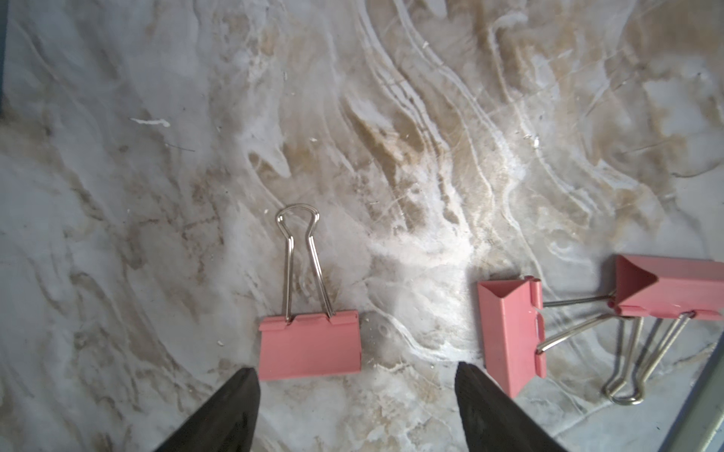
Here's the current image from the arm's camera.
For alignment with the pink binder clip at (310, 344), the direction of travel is left.
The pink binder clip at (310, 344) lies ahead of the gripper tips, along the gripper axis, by 2.8 centimetres.
